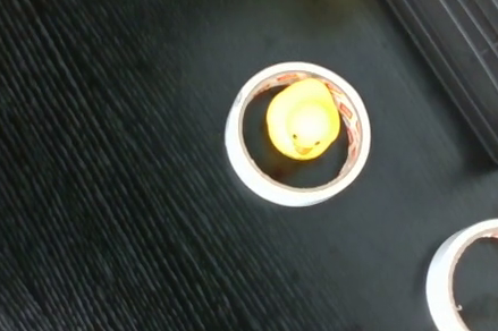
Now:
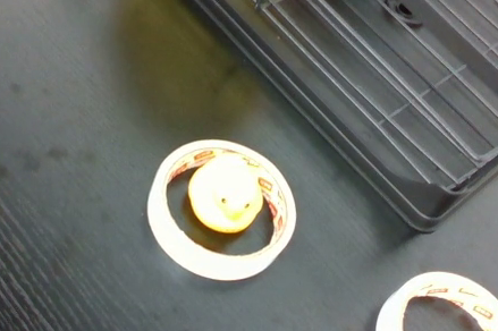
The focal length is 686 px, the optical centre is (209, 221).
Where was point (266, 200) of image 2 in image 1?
[344, 125]
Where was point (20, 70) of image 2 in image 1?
out of view
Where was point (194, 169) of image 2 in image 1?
[277, 90]
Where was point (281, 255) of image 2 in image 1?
[349, 187]
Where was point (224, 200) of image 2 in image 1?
[295, 135]
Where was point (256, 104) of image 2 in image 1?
[356, 16]
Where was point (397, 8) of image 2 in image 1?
out of view
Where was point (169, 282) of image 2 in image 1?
[236, 204]
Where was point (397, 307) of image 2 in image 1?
[453, 252]
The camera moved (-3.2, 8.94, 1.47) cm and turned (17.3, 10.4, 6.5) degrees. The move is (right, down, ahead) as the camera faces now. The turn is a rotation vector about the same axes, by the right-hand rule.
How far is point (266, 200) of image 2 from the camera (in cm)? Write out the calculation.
In image 1: (344, 125)
Lens distortion: small
Corrected for the turn = (344, 125) rotated by (-17.3, -10.4, -6.5) degrees = (217, 326)
Parallax in y = 326 − 200 = 126 px
Pixels from centre = 326 − 221 = 105 px
Depth = (focal length × move down − pixels from centre × move ahead) ÷ parallax = (686 × 8.94 − 105 × 1.47) ÷ 126 = (6132.84 − 154.35) ÷ 126 = 5978.49 ÷ 126 = 47.4 cm
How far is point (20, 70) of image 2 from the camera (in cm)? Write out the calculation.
In image 1: out of view, so can't triangulate
Depth ≈ 46.0 cm
